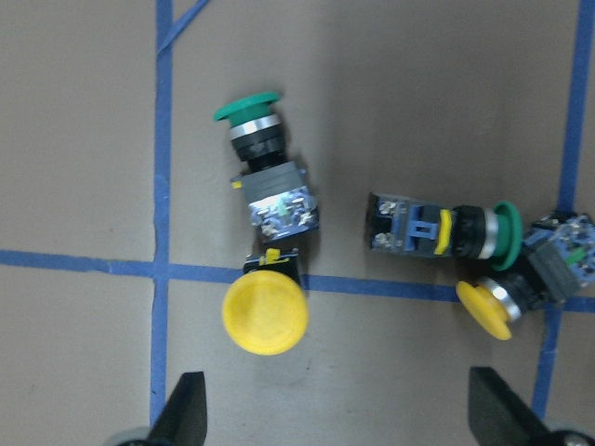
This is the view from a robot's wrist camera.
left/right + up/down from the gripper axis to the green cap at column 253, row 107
Shift 4 cm left and 11 cm up.
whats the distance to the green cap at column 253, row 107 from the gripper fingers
My estimate: 14 cm.
